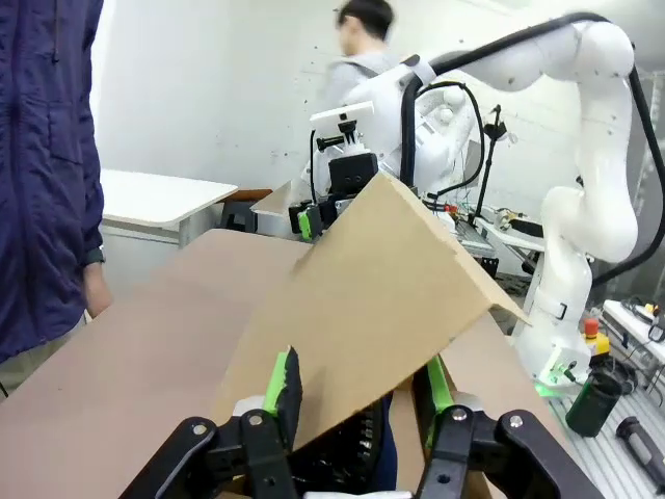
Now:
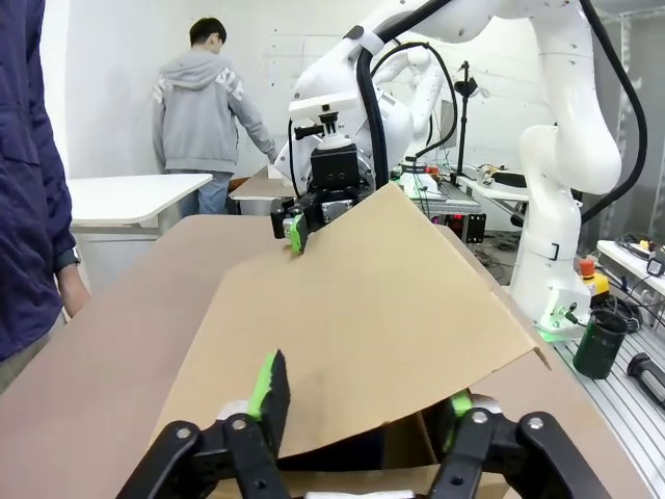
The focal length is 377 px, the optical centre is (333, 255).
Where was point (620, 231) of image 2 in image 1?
[627, 288]
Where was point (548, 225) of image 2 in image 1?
[559, 285]
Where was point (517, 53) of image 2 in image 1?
[549, 101]
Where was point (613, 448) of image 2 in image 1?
out of view
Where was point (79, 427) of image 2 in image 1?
[99, 429]
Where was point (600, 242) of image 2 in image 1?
[606, 302]
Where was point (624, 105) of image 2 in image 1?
[647, 163]
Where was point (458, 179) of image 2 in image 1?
[476, 220]
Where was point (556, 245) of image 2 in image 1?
[564, 306]
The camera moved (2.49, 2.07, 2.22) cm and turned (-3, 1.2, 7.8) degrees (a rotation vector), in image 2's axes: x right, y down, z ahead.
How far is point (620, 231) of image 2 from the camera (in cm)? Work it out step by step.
Match in image 1: (627, 288)
Lens distortion: too large to triangulate
Depth by eye: about 258.9 cm
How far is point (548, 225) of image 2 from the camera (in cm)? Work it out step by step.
Match in image 1: (559, 285)
Lens distortion: too large to triangulate
Depth by eye: about 62.1 cm
